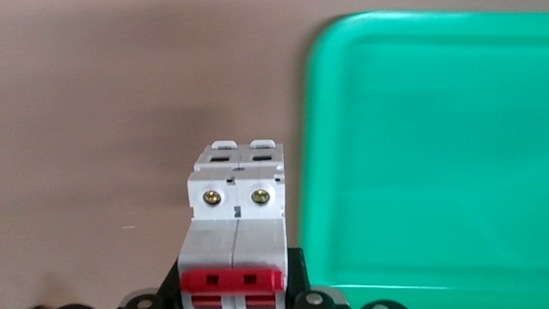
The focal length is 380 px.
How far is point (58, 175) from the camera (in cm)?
31.2
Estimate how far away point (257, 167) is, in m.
0.15
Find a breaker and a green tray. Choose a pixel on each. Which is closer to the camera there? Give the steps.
Breaker: at (234, 255), depth: about 12.5 cm
Green tray: at (439, 208), depth: about 31.4 cm
Compare the depths: 12.5 < 31.4
Closer to the camera: breaker
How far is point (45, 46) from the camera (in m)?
0.28
